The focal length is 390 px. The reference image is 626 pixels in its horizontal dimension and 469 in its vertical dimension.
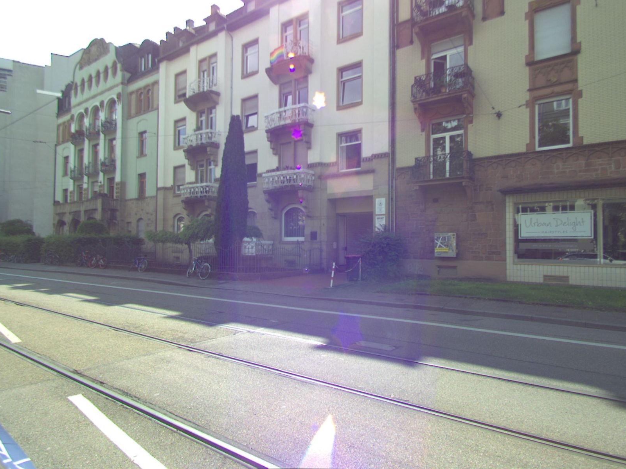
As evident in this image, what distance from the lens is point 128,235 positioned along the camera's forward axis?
28313 mm

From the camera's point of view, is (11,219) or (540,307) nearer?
(540,307)

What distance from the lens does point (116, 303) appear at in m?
10.2

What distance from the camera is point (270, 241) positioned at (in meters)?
23.0

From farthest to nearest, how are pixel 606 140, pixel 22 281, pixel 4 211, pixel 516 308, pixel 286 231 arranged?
1. pixel 4 211
2. pixel 286 231
3. pixel 22 281
4. pixel 606 140
5. pixel 516 308

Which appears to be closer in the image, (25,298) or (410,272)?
(25,298)

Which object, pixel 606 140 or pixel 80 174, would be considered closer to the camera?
pixel 606 140

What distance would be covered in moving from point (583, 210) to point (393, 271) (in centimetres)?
885

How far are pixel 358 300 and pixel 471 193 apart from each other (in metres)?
8.07

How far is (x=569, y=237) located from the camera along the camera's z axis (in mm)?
14789

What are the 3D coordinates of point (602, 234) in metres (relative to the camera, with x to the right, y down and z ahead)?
(12.47, -0.01, 17.26)

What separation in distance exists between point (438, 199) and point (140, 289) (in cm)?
1295

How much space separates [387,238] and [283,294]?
19.8 feet

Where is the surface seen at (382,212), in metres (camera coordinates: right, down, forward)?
(3.36, -1.01, 18.97)

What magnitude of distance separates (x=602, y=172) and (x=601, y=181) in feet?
3.37

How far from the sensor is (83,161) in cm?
3793

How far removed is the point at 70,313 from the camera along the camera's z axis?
8.42 m

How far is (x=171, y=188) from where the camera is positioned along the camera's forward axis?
29504 millimetres

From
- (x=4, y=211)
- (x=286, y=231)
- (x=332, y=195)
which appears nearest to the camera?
(x=332, y=195)

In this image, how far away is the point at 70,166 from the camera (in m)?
38.8

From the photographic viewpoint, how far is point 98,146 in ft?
119

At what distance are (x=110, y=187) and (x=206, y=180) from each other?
13710mm

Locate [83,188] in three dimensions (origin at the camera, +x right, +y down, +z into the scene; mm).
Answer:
(-22295, -4292, 37086)
